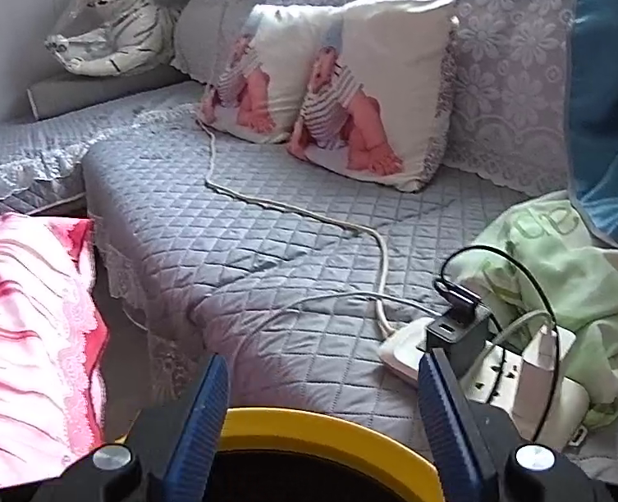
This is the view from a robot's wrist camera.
Measured from the camera, the farther of the point at (527, 34) and the point at (597, 302) is the point at (527, 34).
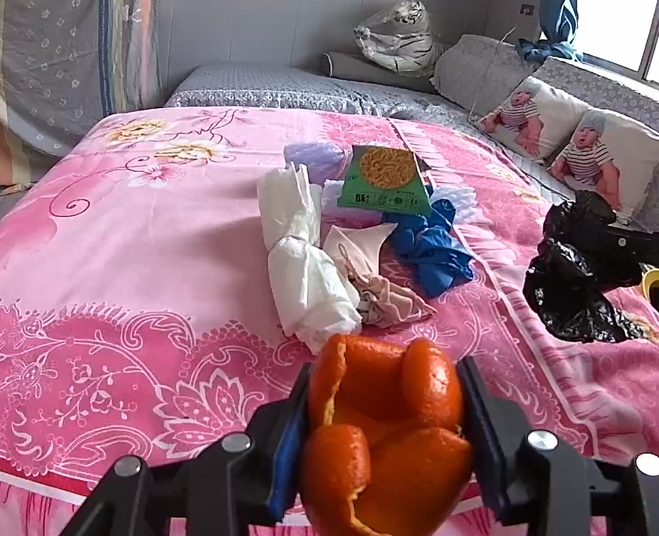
Measured from the camera, the farther of the point at (589, 281) and the point at (135, 105) is the point at (135, 105).
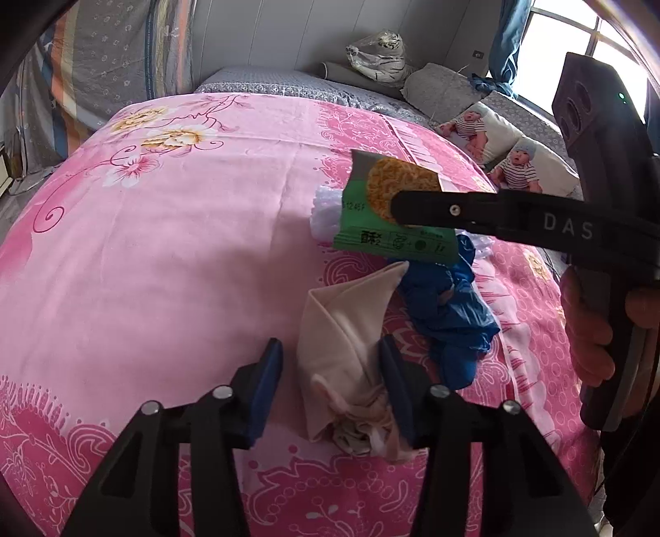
Measured from the camera, the farther of the point at (290, 452) and the point at (216, 309) is the point at (216, 309).
